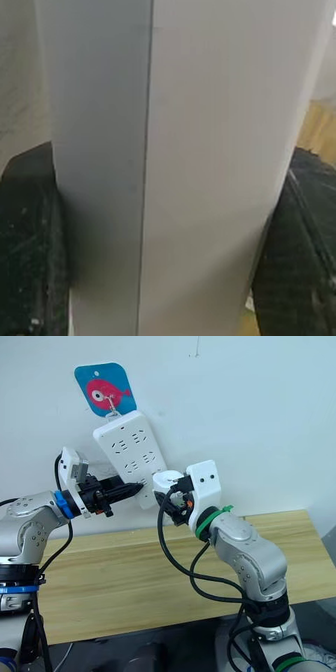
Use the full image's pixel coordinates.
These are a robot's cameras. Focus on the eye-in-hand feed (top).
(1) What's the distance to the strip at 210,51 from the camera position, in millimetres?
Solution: approx. 59 mm
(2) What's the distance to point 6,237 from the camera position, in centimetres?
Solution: approx. 6.7 cm
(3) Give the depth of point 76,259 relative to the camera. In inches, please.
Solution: approx. 3.2 in
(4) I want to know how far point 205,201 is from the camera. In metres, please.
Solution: approx. 0.071 m
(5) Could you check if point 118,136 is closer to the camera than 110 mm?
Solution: yes
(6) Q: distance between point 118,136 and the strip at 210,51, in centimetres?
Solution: approx. 1.3 cm
